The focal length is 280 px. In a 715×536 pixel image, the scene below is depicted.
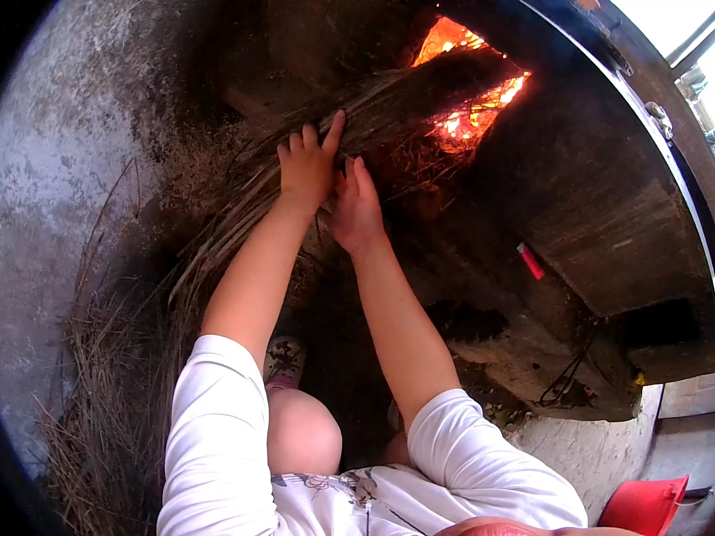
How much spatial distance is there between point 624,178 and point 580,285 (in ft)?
0.936

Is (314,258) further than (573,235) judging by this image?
Yes

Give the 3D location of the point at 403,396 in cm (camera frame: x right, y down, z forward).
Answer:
(5.3, 15.7, 30.6)

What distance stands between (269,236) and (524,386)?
2.839ft

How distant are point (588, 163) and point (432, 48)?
21.68 inches

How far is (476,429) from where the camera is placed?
0.749 ft

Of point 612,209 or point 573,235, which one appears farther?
point 573,235

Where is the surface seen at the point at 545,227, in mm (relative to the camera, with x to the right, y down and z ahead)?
(327, -71, 396)

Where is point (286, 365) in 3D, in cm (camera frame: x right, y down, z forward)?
(-18.7, 24.9, 66.2)

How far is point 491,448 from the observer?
0.201m

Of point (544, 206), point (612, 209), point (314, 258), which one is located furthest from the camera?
point (314, 258)

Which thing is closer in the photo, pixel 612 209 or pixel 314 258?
pixel 612 209

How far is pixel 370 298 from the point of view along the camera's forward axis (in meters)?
0.345

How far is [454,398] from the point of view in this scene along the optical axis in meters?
0.277

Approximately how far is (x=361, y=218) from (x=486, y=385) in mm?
795

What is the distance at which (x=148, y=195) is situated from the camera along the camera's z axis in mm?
473

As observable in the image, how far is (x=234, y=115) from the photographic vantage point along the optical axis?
54.5 centimetres

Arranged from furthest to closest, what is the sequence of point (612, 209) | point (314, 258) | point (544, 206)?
point (314, 258), point (544, 206), point (612, 209)

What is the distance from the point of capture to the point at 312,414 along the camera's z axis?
286 millimetres

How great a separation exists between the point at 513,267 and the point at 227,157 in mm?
719

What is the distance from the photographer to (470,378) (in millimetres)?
803

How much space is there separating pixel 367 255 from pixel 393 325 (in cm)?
9.3

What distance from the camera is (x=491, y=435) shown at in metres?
0.219
